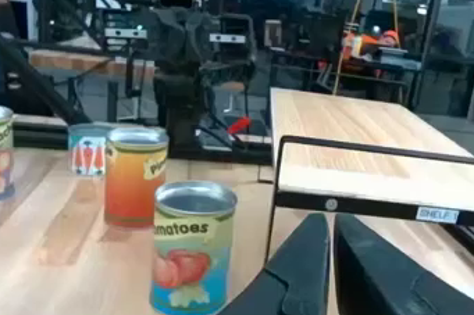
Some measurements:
Question: left/right distance from the fingertips to the carrot can located at <136, 150>
(in cm) Return JSON. Positive means right.
Answer: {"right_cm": -17.6}

Question: How far in front of the tool tip does the carrot can located at <136, 150> sit along the gripper's pointing direction, ignoring sideways offset? (in cm) Return JSON.
Answer: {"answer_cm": 34.8}

